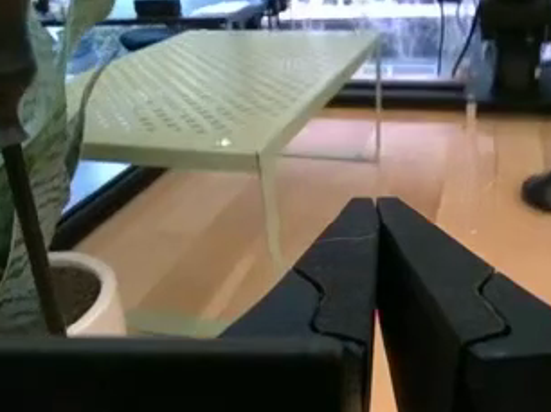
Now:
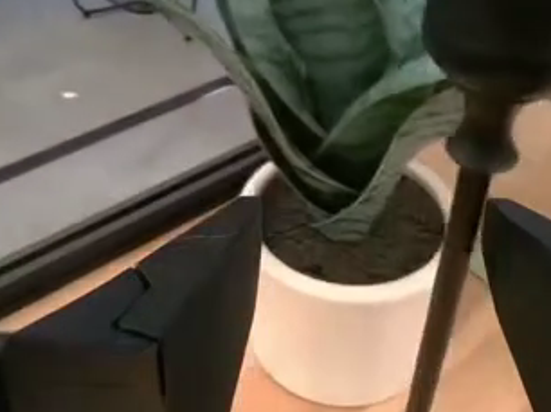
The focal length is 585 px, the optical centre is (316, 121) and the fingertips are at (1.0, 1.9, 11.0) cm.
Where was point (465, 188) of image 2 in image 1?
[15, 160]
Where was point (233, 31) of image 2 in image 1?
out of view
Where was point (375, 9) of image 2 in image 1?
out of view
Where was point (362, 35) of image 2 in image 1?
out of view
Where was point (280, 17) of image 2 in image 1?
out of view
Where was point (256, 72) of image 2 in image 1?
out of view
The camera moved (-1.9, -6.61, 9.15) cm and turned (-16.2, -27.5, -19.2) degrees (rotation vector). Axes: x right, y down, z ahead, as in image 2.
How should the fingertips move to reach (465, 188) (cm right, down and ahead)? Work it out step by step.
Same point in image 1: (15, 160)
Lens distortion: small
Without the rotation = (15, 160) rotated by (16.2, 27.5, 19.2) degrees = (341, -52)
Parallax in y = -52 - 188 = -240 px
Pixels from centre = -52 - 121 = -173 px
Depth = (focal length * move down - pixels from centre * move ahead) / parallax = (585 * (-6.61) - (-173) * 9.15) / (-240) = (-3866.85 - (-1582.95)) / (-240) = -2283.9 / (-240) = 9.5 cm
Right of the camera = (x - centre x) * depth / focal length = (465 - 316) * 9.5 / 585 = 2.4 cm
Down from the camera = (y - centre y) * depth / focal length = (188 - 121) * 9.5 / 585 = 1.1 cm
Offset = (right, down, depth) - fingertips = (2.4, 1.1, 9.5) - (1.0, 1.9, 11.0) = (1.4, -0.8, -1.5) cm
Would closing now pinch that exact spot? maybe
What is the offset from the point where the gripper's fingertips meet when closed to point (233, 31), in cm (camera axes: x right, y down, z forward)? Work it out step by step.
Same point in image 1: out of view, so can't triangulate
Depth by eye: about 20.5 cm
Right of the camera = (x - centre x) * depth / focal length = (233 - 316) * 20.5 / 585 = -2.9 cm
Down from the camera = (y - centre y) * depth / focal length = (31 - 121) * 20.5 / 585 = -3.2 cm
Offset = (right, down, depth) - fingertips = (-2.9, -3.2, 20.5) - (1.0, 1.9, 11.0) = (-3.9, -5.1, 9.5) cm
Would closing now pinch that exact spot? no
